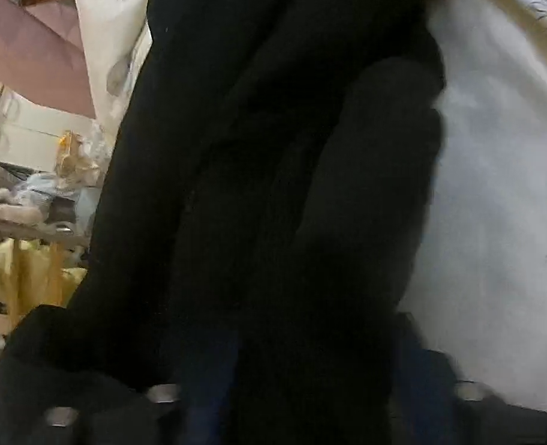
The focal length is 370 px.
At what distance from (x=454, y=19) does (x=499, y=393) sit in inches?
5.56

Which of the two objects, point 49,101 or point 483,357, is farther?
point 49,101

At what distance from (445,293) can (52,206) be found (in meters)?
2.258

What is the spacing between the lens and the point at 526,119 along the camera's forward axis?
9.8cm

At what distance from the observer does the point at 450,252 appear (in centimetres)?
11.3

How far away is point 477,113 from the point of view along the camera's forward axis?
0.369 feet

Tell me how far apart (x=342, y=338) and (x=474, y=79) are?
0.103m

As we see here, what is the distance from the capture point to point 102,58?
0.349 metres

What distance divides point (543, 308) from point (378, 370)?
5.4 centimetres

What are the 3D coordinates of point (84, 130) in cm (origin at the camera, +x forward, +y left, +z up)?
(205.0, 119.1, 56.7)

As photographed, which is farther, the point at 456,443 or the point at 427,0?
the point at 427,0

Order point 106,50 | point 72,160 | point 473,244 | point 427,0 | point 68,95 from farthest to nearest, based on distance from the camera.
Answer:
point 72,160 > point 68,95 > point 106,50 > point 427,0 > point 473,244

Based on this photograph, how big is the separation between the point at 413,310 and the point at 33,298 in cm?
178.4

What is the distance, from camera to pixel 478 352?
0.098m

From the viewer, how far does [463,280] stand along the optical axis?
0.107 metres

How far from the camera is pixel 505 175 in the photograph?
0.102 meters

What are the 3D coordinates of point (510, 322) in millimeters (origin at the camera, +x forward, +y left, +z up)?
(92, -71, -30)

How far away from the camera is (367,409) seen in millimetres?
87

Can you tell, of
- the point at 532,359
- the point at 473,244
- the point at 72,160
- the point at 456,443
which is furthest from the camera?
the point at 72,160

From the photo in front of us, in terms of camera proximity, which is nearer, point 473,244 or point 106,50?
point 473,244

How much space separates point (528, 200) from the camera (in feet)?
0.311

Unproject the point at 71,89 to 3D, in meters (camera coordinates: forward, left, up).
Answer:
(0.675, 0.442, 0.282)
